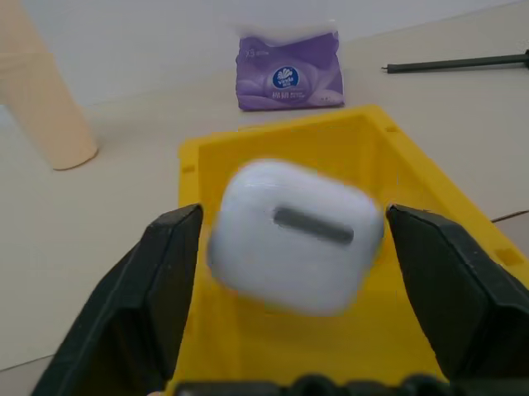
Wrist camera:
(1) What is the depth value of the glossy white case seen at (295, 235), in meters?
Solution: 0.096
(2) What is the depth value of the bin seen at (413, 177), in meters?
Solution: 0.141
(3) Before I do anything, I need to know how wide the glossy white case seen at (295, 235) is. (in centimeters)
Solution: 4.9
